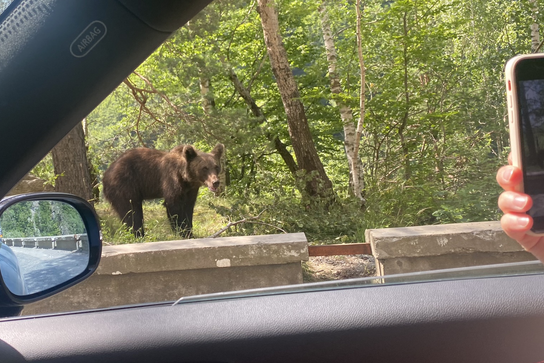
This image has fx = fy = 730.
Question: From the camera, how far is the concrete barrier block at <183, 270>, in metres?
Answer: around 4.763 m

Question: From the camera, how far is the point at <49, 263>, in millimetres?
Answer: around 3434 mm

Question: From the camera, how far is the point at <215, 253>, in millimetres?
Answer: around 4749 mm

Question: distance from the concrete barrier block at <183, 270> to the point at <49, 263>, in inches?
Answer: around 58.3 in

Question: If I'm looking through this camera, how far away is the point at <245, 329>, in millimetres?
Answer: around 3321 mm

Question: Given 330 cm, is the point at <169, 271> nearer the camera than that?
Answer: no

